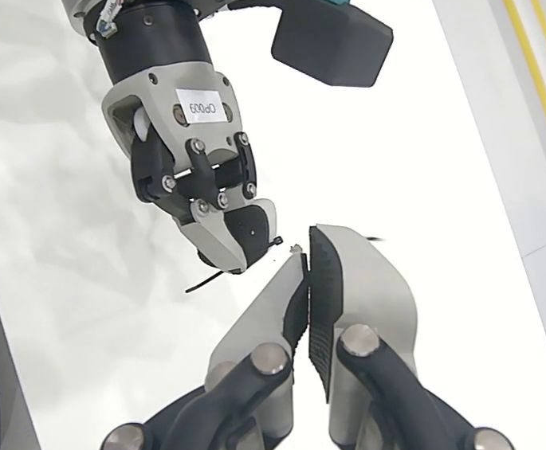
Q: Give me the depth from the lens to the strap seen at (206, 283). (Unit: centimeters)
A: Somewhere near 33.8 centimeters.
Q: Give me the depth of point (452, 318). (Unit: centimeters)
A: Somewhere near 44.7 centimeters.
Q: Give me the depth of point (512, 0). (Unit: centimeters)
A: Somewhere near 152.9 centimeters.
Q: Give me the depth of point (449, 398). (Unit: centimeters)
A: Somewhere near 42.0 centimeters.
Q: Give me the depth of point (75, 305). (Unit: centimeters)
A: Somewhere near 30.5 centimeters.
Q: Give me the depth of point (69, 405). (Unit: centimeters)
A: Somewhere near 28.8 centimeters.
